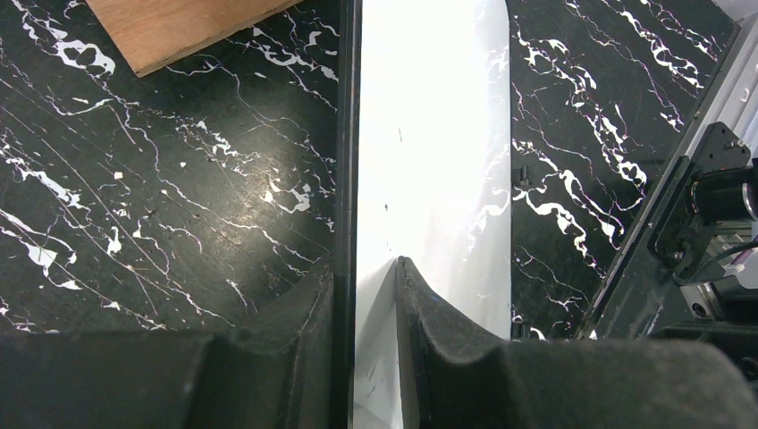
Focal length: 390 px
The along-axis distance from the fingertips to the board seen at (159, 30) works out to 0.231 meters.
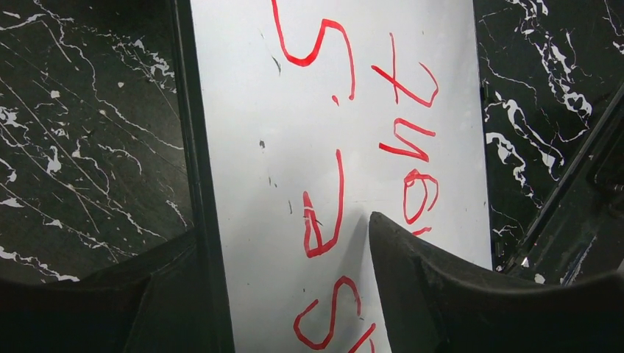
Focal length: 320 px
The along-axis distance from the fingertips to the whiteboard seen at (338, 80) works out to 0.051 meters.
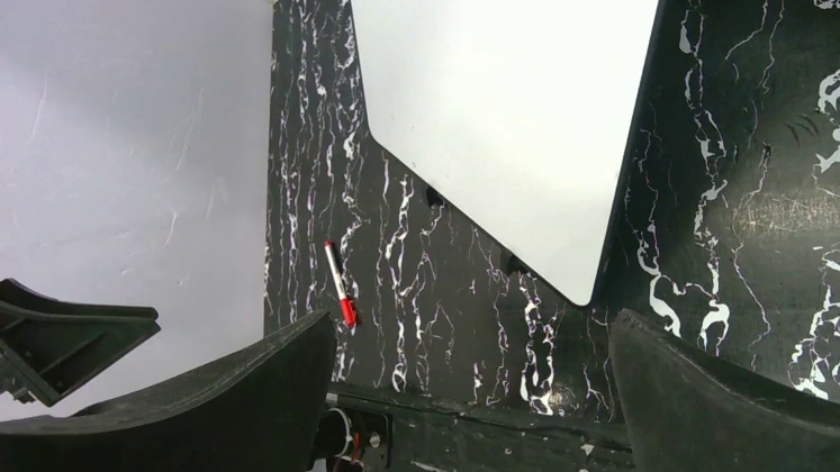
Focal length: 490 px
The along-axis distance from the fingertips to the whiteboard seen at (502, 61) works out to 0.289 meters.
